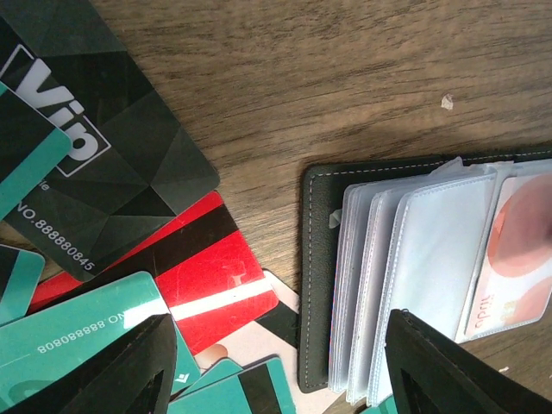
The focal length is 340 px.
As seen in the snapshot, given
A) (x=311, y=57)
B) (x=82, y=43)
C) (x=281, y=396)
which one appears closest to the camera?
(x=82, y=43)

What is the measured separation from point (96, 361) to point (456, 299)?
0.139 m

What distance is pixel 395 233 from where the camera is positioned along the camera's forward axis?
111 mm

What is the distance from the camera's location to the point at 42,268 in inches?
3.86

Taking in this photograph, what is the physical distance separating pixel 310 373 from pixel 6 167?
13.5 cm

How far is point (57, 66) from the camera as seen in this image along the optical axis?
8.4 centimetres

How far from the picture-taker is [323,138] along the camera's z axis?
0.116 metres

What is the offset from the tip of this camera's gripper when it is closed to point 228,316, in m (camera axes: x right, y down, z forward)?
(-0.020, 0.005, 0.032)

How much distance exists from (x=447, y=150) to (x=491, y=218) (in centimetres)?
4.0

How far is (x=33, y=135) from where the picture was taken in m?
0.086

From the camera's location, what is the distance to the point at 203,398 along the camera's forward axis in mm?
136

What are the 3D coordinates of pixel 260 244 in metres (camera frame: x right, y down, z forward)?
(-0.007, 0.012, 0.123)

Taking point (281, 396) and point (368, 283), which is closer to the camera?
point (368, 283)

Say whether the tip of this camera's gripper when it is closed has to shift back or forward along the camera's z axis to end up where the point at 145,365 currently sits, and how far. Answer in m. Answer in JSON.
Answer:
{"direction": "back", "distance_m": 0.021}

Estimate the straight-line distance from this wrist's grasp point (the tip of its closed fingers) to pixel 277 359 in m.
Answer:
0.055

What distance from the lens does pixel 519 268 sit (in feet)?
0.545

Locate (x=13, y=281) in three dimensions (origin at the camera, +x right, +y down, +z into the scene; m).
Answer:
(-0.077, 0.021, 0.096)

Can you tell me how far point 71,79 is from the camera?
8.6 cm

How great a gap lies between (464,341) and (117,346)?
18.8cm

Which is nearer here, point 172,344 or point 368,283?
point 172,344

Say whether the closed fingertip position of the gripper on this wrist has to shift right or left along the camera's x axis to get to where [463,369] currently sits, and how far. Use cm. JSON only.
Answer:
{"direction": "right", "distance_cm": 3.3}

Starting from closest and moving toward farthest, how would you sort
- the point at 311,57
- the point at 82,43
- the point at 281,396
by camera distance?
the point at 82,43
the point at 311,57
the point at 281,396

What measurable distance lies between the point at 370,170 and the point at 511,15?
0.257ft

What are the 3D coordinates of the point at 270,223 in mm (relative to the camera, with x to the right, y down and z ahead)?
(-3, 5, 121)

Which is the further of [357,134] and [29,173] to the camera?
[357,134]

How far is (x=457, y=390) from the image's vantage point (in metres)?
0.059

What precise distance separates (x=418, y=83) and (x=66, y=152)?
0.116 meters
